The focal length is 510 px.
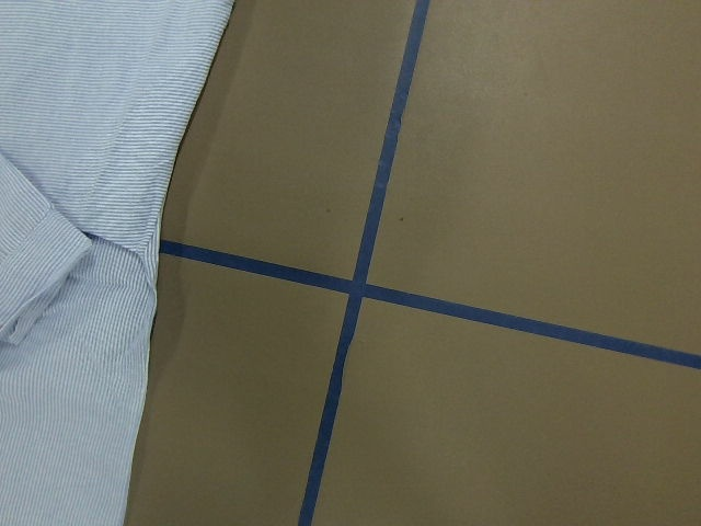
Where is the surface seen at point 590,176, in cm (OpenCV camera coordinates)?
(17.7, -6.3, 37.5)

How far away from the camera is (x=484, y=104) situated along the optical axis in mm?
377

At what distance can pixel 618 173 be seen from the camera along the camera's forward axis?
375mm

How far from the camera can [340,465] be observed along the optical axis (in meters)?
0.372

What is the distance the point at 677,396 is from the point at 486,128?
24.2 cm

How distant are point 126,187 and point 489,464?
33.2 centimetres

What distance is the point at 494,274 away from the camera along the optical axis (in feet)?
1.228

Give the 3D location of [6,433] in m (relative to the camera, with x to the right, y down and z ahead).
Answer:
(-0.254, 0.126, 0.370)

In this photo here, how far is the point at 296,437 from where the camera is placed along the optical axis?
372mm

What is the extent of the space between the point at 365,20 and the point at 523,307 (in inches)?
9.60

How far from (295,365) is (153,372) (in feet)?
0.343

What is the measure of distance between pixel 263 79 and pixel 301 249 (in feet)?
0.428

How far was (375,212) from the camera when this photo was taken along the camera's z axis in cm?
37.6

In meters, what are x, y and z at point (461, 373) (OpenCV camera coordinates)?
(0.081, 0.082, 0.373)

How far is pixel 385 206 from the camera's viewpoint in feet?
1.233

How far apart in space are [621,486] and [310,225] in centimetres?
29.8

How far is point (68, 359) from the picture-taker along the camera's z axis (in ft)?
1.211

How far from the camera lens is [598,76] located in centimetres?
37.7
